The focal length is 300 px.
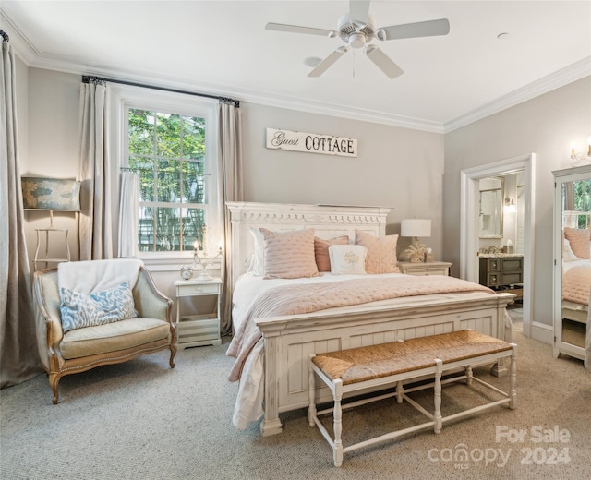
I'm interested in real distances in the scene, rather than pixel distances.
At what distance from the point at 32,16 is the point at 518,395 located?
15.6ft

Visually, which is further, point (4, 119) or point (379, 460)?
point (4, 119)

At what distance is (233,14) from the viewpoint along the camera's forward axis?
2371 millimetres

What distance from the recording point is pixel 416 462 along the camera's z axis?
1568 mm

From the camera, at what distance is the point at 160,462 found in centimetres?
158

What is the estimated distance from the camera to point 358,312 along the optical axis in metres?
1.92

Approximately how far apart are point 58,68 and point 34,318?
95.9 inches

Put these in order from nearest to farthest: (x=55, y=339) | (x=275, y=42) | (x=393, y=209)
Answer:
(x=55, y=339) < (x=275, y=42) < (x=393, y=209)

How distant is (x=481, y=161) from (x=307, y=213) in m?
2.54

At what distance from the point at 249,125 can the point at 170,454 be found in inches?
133

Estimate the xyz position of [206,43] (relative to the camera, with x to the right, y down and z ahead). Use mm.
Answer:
(-818, -1801, 2754)

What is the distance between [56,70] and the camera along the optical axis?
3.02 meters

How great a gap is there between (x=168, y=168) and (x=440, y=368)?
3.42m

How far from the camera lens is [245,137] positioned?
3744 millimetres

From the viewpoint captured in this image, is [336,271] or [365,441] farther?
[336,271]

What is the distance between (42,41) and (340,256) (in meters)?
3.43

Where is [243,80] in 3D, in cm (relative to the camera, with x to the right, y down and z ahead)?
(-60, -182, 342)

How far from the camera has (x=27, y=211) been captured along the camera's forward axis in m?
2.93

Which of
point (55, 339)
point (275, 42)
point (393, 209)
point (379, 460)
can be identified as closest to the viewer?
point (379, 460)

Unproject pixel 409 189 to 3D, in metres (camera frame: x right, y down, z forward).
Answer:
(1.74, -0.77, 4.59)

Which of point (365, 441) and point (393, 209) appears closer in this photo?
point (365, 441)

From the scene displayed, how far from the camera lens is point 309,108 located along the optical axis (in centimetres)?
399

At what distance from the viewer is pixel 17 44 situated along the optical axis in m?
2.65
